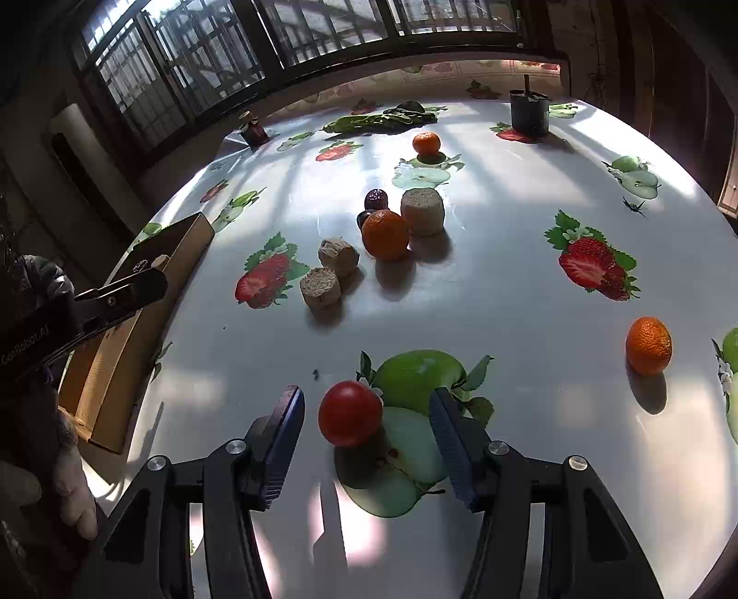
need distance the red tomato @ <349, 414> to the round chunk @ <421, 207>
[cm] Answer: I get 14.4 centimeters.
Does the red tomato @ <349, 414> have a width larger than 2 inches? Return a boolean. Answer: false
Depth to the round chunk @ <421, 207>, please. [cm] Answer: Depth: 18.2 centimeters.
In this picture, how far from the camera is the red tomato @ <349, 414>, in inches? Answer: Roughly 4.3 inches from the viewpoint.
